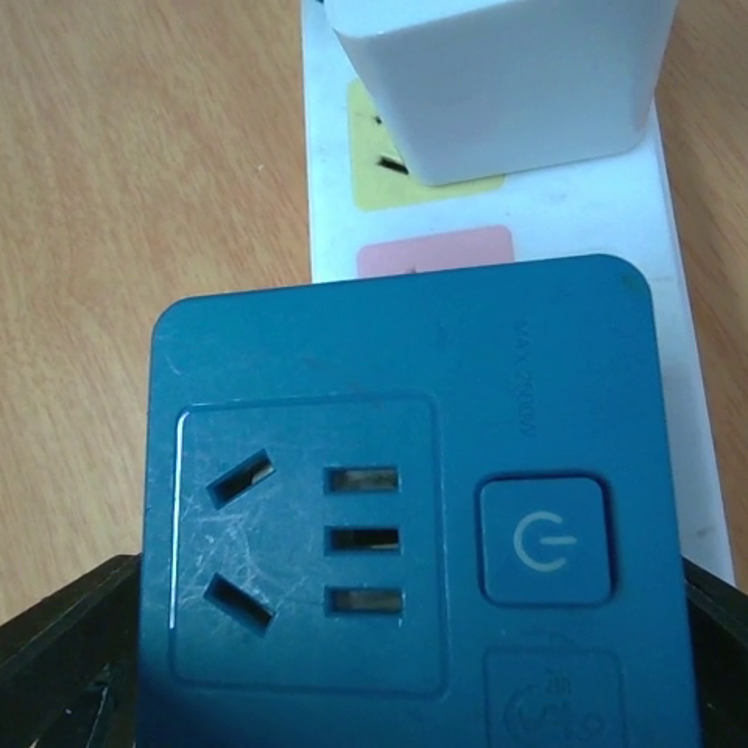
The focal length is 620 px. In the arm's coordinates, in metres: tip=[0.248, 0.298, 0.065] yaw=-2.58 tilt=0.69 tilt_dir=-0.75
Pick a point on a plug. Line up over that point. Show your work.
Plug: pixel (412, 521)
Where the gripper would land: (395, 586)
Error right in the picture ≈ 0.008 m
Error up in the picture ≈ 0.011 m
Picture right, in the arm's axes = (cos(yaw), sin(yaw)) = (cos(-2.58), sin(-2.58)) = (-0.846, -0.533)
Picture up, in the arm's axes = (-sin(yaw), cos(yaw)) = (0.533, -0.846)
Move = error right · picture right + error up · picture up = 0.008 · (-0.846, -0.533) + 0.011 · (0.533, -0.846) = (-0.001, -0.014) m
Goal = tip + move = (0.248, 0.298) + (-0.001, -0.014) = (0.247, 0.284) m
Length of the move = √((-0.001)² + (-0.014)²) = 0.014 m
Lined up before the move (within 0.02 m)? 0.014 < 0.02, so yes
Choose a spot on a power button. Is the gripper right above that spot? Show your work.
Power button: pixel (546, 553)
Where the gripper would land: (395, 586)
Error right in the picture ≈ 0.022 m
Error up in the picture ≈ 0.007 m
Picture right, in the arm's axes = (cos(yaw), sin(yaw)) = (cos(-2.58), sin(-2.58)) = (-0.846, -0.533)
Picture up, in the arm's axes = (-sin(yaw), cos(yaw)) = (0.533, -0.846)
Move = error right · picture right + error up · picture up = 0.022 · (-0.846, -0.533) + 0.007 · (0.533, -0.846) = (-0.015, -0.018) m
Goal = tip + move = (0.248, 0.298) + (-0.015, -0.018) = (0.233, 0.280) m
Length of the move = √((-0.015)² + (-0.018)²) = 0.023 m
Lined up (within 0.02 m)? 0.023 ≥ 0.02, so no
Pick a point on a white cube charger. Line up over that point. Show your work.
White cube charger: pixel (483, 86)
Where the gripper would land: (395, 586)
Error right in the picture ≈ 0.017 m
Error up in the picture ≈ 0.076 m
Picture right, in the arm's axes = (cos(yaw), sin(yaw)) = (cos(-2.58), sin(-2.58)) = (-0.846, -0.533)
Picture up, in the arm's axes = (-sin(yaw), cos(yaw)) = (0.533, -0.846)
Move = error right · picture right + error up · picture up = 0.017 · (-0.846, -0.533) + 0.076 · (0.533, -0.846) = (0.026, -0.073) m
Goal = tip + move = (0.248, 0.298) + (0.026, -0.073) = (0.274, 0.225) m
Length of the move = √(0.026² + (-0.073)²) = 0.077 m
Lined up before the move (within 0.02 m)? 0.077 ≥ 0.02, so no
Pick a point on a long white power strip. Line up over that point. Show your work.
Long white power strip: pixel (376, 222)
Where the gripper would land: (395, 586)
Error right in the picture ≈ -0.009 m
Error up in the picture ≈ 0.073 m
Picture right, in the arm's axes = (cos(yaw), sin(yaw)) = (cos(-2.58), sin(-2.58)) = (-0.846, -0.533)
Picture up, in the arm's axes = (-sin(yaw), cos(yaw)) = (0.533, -0.846)
Move = error right · picture right + error up · picture up = -0.009 · (-0.846, -0.533) + 0.073 · (0.533, -0.846) = (0.047, -0.057) m
Goal = tip + move = (0.248, 0.298) + (0.047, -0.057) = (0.295, 0.241) m
Length of the move = √(0.047² + (-0.057)²) = 0.074 m
Lined up before the move (within 0.02 m)? 0.074 ≥ 0.02, so no
